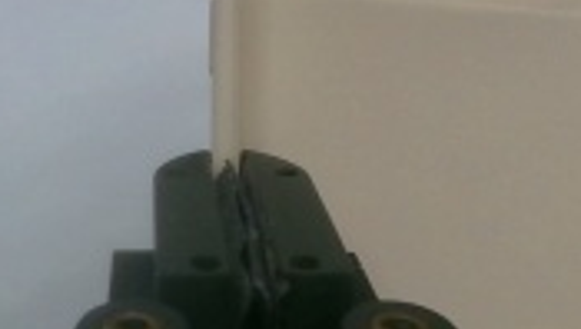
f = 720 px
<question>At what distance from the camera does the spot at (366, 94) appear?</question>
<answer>12.7 centimeters</answer>
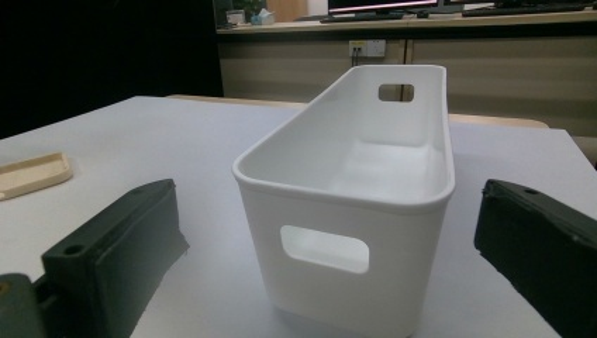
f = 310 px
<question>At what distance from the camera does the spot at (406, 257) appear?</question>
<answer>12.3 centimeters</answer>
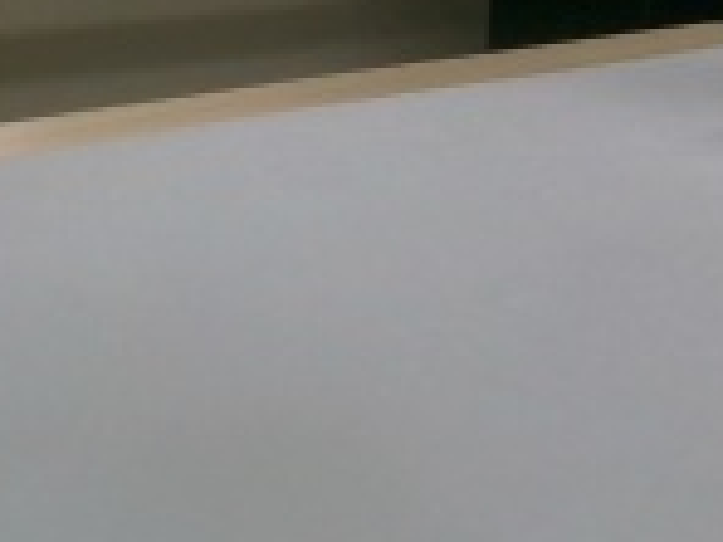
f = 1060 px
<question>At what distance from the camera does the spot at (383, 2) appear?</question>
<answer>188.5 centimeters</answer>
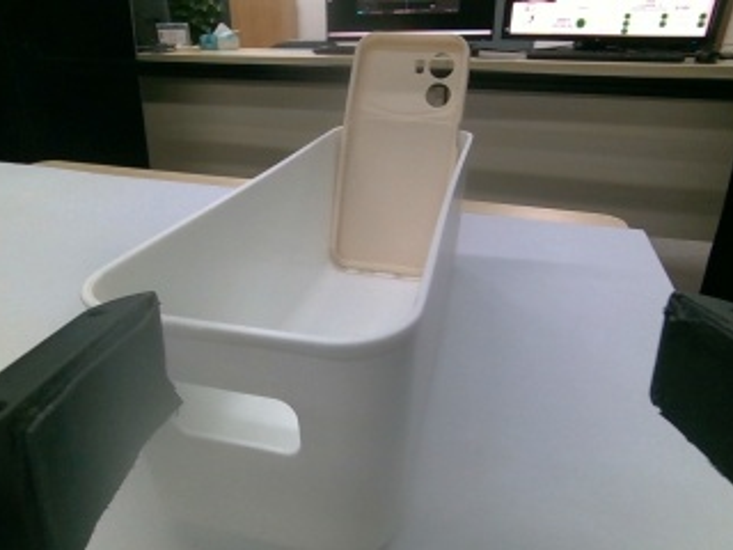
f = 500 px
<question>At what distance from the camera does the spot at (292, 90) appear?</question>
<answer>157.9 centimeters</answer>
